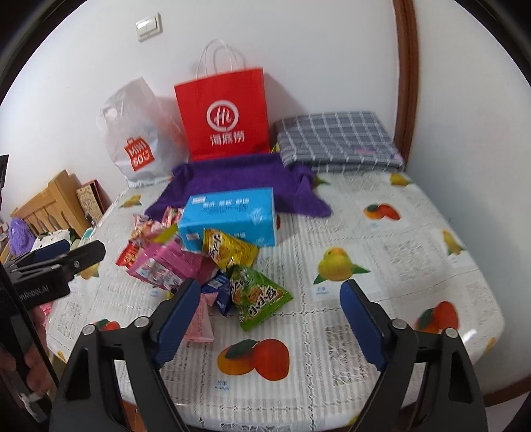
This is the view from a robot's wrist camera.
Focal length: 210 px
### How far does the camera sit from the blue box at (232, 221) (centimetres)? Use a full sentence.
In this image, the depth of the blue box at (232, 221) is roughly 29.8 centimetres.

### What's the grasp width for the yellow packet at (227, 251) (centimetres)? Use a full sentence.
The physical width of the yellow packet at (227, 251) comes out to 5.0 centimetres.

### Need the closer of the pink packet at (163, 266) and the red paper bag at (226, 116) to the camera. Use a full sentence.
Out of the pink packet at (163, 266) and the red paper bag at (226, 116), closest to the camera is the pink packet.

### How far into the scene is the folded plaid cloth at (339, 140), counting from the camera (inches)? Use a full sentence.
Seen from the camera, the folded plaid cloth at (339, 140) lies at a depth of 20.5 inches.

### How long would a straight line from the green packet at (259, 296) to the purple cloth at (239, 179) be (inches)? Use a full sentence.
The green packet at (259, 296) and the purple cloth at (239, 179) are 13.5 inches apart.

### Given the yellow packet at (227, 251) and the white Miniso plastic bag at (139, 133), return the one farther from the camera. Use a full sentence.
Of the yellow packet at (227, 251) and the white Miniso plastic bag at (139, 133), the one with the larger depth is the white Miniso plastic bag.

